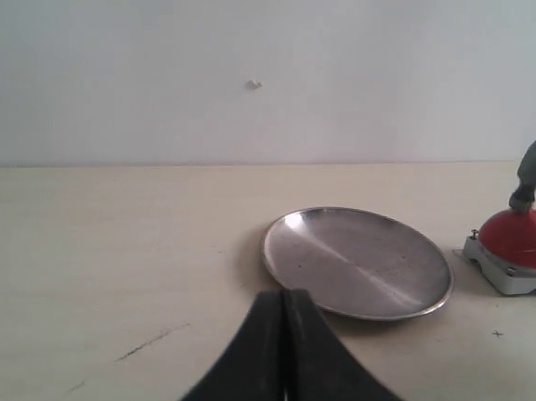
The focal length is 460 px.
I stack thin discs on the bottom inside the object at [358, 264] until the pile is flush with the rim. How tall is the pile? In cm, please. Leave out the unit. 1.4
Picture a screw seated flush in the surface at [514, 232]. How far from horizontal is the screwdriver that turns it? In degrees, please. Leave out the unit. 50
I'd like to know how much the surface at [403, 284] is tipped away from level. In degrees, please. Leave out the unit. 5
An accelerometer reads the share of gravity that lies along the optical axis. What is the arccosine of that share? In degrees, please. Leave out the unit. 62
